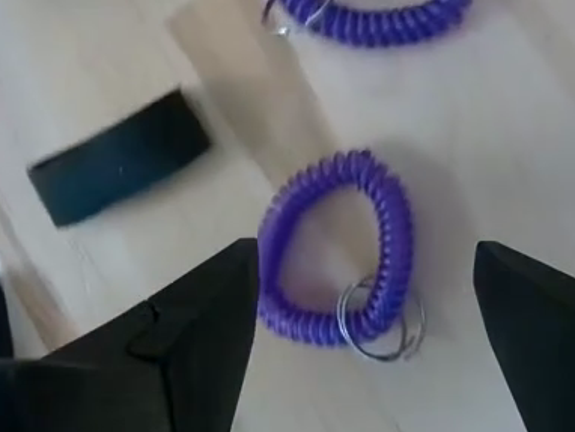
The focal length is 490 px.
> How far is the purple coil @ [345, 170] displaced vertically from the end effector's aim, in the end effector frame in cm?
up: 1.3
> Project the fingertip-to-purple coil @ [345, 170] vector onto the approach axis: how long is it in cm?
3.1
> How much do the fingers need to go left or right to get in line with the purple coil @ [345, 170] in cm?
left: 0.3
